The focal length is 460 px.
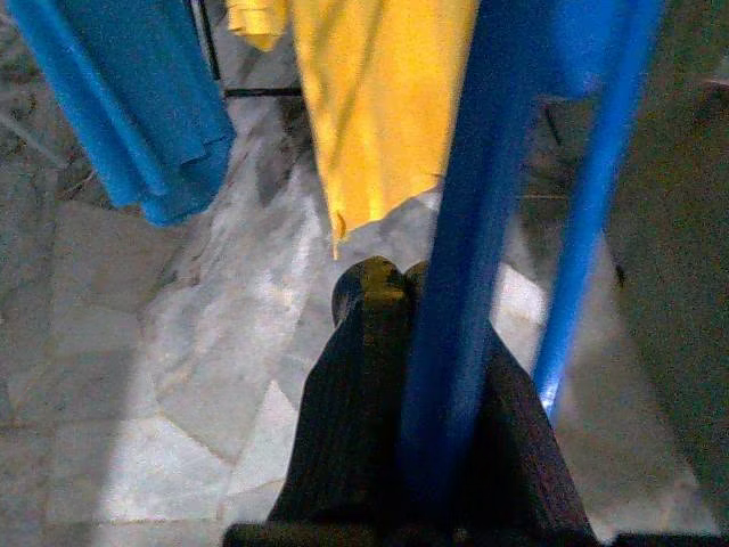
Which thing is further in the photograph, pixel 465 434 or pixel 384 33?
pixel 384 33

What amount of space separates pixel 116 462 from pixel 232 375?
21.5cm

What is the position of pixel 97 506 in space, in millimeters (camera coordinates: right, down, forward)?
(-399, 357, 692)

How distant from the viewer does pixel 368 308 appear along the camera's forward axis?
71mm

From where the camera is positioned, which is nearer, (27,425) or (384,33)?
(384,33)

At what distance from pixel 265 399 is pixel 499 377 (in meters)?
0.733

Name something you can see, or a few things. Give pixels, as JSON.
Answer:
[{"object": "blue plastic hanger", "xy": [467, 227]}]

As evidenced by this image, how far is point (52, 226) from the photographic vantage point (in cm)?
96.5

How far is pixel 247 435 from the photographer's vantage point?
2.376 ft

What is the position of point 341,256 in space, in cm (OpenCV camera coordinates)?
(-4.2, -2.1, 86.4)

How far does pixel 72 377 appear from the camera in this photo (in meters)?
0.803

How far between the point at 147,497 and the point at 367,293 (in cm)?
77.4

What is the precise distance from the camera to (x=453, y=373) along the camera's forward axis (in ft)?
0.184

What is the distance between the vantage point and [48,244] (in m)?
0.943

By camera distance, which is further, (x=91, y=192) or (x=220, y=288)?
(x=91, y=192)

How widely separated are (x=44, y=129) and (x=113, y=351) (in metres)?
0.666

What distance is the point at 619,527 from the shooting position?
25.17 inches

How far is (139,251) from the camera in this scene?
91.6 cm
